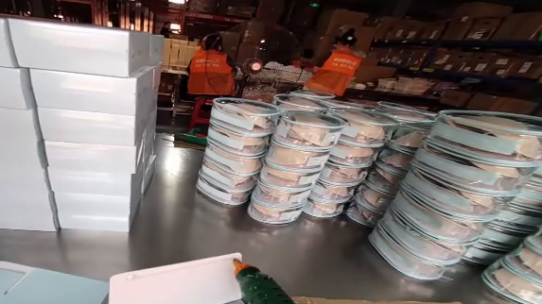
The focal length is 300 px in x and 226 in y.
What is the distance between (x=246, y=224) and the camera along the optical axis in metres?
0.768

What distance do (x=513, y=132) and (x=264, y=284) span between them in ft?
1.488

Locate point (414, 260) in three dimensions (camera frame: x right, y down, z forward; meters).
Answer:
(0.273, 0.285, 0.636)

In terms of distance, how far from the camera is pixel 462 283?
72.6 cm

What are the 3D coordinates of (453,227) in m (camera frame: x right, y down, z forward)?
(0.302, 0.176, 0.581)

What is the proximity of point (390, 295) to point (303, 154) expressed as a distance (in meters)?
0.409

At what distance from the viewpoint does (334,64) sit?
144.76 inches

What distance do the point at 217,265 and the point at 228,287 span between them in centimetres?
3.3

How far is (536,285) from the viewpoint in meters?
0.618

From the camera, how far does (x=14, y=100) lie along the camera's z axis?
0.350 metres

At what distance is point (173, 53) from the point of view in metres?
3.813

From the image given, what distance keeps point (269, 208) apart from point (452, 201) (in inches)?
12.99

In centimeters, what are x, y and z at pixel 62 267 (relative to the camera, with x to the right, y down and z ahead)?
(-44.8, 33.2, 53.8)

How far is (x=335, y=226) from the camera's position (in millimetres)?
798

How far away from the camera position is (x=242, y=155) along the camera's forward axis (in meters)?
0.679

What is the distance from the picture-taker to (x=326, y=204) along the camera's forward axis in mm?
784
